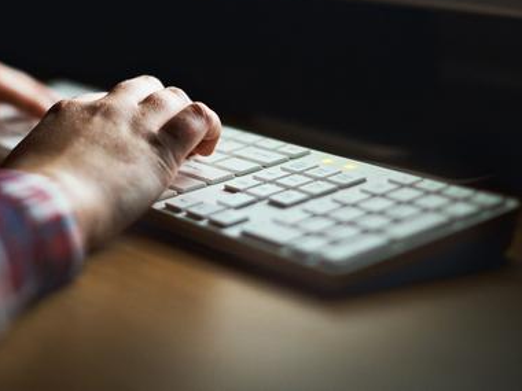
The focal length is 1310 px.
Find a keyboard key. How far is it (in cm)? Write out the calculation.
Location: (353, 249)
Edges: (323, 257), (385, 239)
Apparent span = sqrt((385 - 323)^2 + (257 - 239)^2) = 65 px
Physical span ≈ 3.1 cm
Distance = focal length * physical span / apparent span = 1310 * 3.1 / 65 = 62.5 cm
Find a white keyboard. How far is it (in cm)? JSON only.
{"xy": [304, 206], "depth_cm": 67.1}
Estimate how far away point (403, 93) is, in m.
0.970
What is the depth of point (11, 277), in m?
0.591
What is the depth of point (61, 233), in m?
0.620
